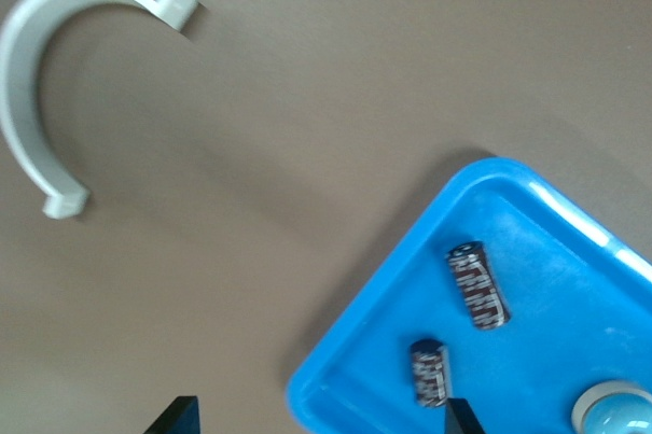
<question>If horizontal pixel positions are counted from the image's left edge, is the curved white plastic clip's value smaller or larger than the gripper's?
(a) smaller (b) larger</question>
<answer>a</answer>
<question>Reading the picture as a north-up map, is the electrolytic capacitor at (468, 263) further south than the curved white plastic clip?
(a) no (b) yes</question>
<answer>b</answer>
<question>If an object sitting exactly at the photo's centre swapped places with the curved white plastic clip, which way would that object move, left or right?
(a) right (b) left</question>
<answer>b</answer>
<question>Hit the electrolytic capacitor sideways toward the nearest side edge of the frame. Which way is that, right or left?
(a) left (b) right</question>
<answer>b</answer>
